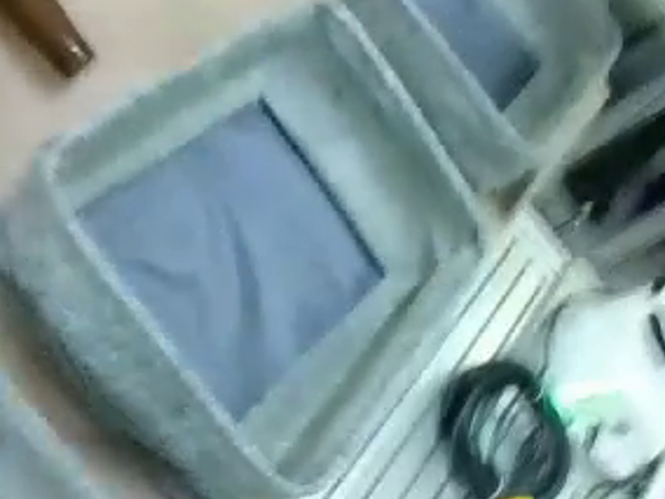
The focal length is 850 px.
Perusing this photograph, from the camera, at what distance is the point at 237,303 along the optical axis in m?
0.547

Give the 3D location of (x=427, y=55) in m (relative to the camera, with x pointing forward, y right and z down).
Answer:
(0.655, 0.073, -0.154)

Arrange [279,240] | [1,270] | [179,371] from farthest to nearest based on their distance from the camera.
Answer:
1. [279,240]
2. [1,270]
3. [179,371]

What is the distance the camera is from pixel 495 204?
747mm

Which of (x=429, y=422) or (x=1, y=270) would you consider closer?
(x=1, y=270)

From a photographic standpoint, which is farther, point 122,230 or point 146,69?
point 146,69

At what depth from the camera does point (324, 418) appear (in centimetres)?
52.2

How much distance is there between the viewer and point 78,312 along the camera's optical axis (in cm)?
40.5

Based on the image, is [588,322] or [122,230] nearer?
[122,230]

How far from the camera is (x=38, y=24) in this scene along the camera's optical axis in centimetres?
50.5

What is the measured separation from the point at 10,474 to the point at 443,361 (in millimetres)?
517

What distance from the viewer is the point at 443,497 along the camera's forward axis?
780mm

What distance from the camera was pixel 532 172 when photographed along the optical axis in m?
0.736

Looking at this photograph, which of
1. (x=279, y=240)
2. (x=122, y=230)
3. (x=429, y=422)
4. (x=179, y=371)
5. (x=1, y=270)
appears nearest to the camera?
(x=179, y=371)

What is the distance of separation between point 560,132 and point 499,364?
25.8 centimetres

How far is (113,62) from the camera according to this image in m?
0.572

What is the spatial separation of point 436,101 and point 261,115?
0.151 meters

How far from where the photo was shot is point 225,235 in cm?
55.8

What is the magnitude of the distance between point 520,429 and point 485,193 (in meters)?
0.280

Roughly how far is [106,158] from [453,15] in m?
0.442

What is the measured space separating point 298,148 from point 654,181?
1904mm

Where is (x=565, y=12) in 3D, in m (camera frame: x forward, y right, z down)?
(0.862, 0.244, -0.256)

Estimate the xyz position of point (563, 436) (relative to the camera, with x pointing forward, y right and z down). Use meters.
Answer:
(0.857, 0.243, 0.195)
